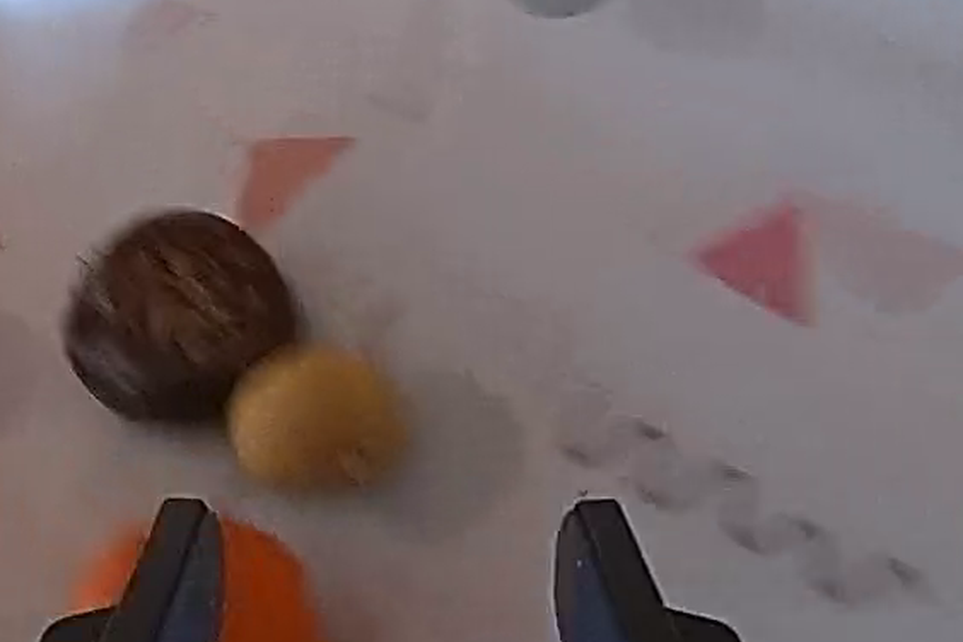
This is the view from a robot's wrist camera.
**If pixel rows were numbered from the bottom of the photo upward, which of the yellow-green fruit near (320,415) or the dark fruit near (176,308) would sit on a higher-numbered row? Return JSON.**
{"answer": "the dark fruit"}

**A hand reaching in from which edge of the photo is more likely to knock the dark fruit near (176,308), left or right? Return JSON.**
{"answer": "left"}

**Would the dark fruit near (176,308) be cut away before the middle if you cropped the photo bit by bit from its right side? Return JSON.**
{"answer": "no"}

